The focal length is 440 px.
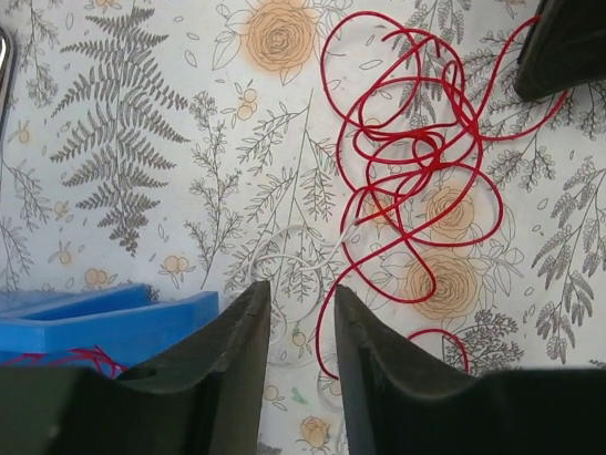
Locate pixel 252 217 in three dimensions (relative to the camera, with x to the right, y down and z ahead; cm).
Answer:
(-3.1, -0.6, 26.5)

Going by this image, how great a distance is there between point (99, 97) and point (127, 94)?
21 mm

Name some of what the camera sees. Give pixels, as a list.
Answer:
- red cable (414, 161)

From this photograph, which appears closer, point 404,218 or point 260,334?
point 260,334

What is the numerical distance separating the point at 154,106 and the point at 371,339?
23.6 centimetres

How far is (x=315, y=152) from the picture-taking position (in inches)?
10.09

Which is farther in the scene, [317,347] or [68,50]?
[68,50]

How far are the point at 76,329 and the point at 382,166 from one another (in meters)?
0.173

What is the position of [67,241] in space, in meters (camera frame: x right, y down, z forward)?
(-0.160, 0.010, 0.293)

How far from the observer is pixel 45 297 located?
0.281m

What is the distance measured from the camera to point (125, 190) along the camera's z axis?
283 mm

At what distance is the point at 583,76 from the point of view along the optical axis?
0.193 meters

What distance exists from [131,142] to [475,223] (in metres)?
0.217

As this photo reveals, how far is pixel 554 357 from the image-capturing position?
0.230 metres

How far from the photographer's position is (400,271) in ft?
0.811

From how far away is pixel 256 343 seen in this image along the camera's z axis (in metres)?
0.104

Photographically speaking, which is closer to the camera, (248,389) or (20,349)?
(248,389)

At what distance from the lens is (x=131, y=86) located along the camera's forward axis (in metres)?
0.281
